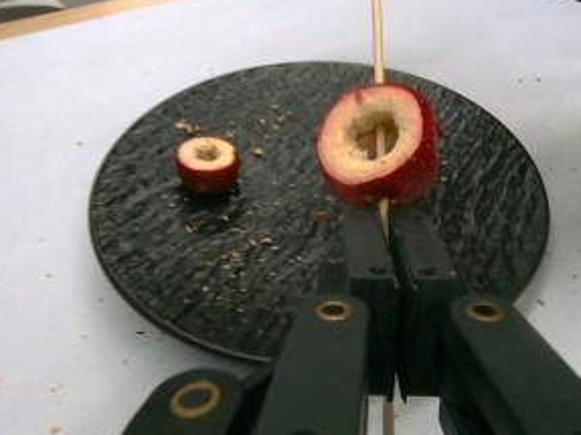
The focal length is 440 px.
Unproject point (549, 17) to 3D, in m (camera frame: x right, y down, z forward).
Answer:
(0.245, -0.190, 0.388)

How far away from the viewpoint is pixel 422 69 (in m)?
0.323

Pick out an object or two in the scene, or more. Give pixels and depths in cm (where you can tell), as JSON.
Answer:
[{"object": "red cored fruit ring", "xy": [377, 144]}, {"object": "plate", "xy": [241, 247], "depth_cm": 19.2}]

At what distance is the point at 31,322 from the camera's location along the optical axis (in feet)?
0.604

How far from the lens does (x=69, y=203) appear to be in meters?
0.232

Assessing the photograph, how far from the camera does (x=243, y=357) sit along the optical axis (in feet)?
0.467

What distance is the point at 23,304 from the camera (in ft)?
0.625

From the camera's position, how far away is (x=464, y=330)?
63 millimetres

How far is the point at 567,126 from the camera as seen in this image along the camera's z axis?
0.266 metres

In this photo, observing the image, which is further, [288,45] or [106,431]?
[288,45]

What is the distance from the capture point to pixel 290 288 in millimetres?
174

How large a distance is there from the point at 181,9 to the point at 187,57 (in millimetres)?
99

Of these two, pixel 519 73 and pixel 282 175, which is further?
pixel 519 73

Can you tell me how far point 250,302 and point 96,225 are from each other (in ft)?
0.239

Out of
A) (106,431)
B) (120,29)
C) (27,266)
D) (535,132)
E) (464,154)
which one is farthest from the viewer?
(120,29)

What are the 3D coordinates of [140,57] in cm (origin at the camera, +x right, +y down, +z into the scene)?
(-11.1, -12.1, 34.4)

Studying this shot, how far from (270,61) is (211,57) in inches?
1.76

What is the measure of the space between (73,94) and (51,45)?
3.36 inches
